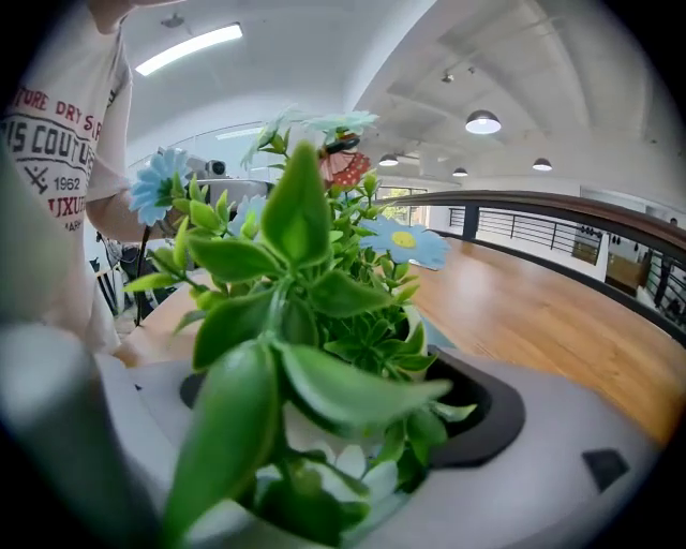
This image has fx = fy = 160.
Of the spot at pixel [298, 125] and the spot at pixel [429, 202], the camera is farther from the spot at pixel [298, 125].
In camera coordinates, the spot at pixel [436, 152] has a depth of 444 centimeters.
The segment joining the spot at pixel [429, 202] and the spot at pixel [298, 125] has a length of 255 centimeters.
